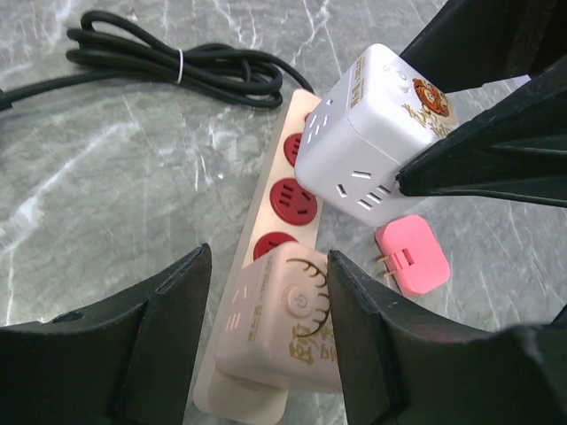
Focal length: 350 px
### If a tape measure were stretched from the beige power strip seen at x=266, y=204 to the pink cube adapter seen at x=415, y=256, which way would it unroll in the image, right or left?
Right.

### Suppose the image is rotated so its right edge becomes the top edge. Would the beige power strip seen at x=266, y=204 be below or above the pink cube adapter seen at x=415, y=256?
Below.

